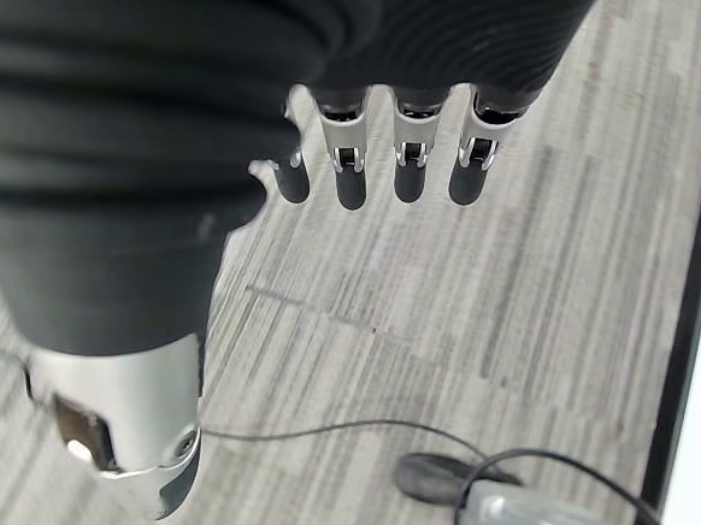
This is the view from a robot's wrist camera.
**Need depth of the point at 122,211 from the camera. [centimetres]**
approx. 4.7 cm

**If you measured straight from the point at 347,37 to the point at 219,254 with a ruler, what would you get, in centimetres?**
approx. 4.2 cm

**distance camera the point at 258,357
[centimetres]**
approx. 58.2 cm

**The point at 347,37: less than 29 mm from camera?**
no

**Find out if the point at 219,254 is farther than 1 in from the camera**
yes

